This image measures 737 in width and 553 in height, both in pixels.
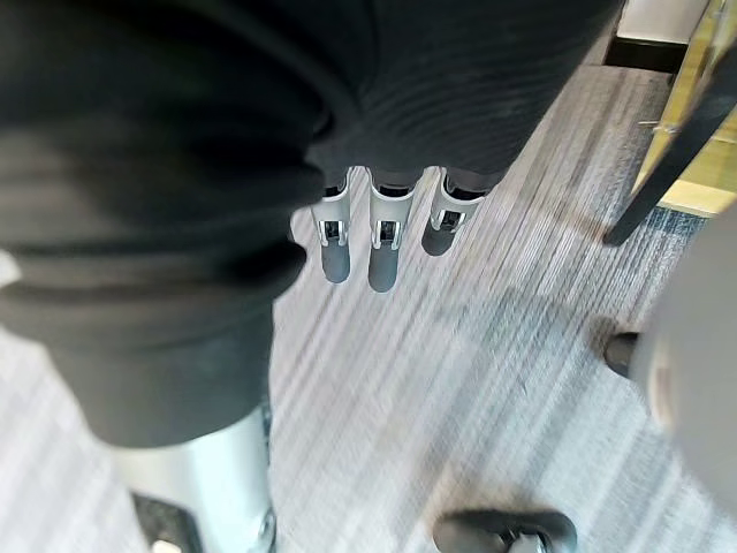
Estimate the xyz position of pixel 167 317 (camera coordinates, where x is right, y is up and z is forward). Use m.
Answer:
(-0.025, -0.004, 0.046)

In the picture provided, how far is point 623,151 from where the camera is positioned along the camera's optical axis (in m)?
0.506

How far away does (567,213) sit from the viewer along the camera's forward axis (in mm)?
524

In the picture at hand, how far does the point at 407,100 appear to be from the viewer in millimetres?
59

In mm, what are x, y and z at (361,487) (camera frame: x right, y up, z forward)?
(4, -332, 576)

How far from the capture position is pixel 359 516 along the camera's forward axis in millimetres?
569

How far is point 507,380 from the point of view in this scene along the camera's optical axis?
521 mm

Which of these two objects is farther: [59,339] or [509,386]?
[509,386]

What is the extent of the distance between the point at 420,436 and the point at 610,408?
0.880ft

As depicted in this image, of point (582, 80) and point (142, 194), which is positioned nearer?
point (142, 194)

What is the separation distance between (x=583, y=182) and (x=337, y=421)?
1.811ft

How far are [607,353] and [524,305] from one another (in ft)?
0.400

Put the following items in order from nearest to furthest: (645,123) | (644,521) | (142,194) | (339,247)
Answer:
(142,194), (339,247), (644,521), (645,123)

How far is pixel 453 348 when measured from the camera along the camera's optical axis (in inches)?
21.85

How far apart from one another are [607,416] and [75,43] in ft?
1.973

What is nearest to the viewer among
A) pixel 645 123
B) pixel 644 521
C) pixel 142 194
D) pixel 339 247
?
pixel 142 194

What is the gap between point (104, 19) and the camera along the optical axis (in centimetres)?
2.9

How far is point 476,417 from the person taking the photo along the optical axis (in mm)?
528

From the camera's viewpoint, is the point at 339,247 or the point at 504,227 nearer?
the point at 339,247

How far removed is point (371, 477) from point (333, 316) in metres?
0.280

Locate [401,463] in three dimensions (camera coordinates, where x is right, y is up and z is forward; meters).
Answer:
(0.069, -0.282, 0.558)

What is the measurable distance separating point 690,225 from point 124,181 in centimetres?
64.2

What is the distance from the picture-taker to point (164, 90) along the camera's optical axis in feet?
0.113
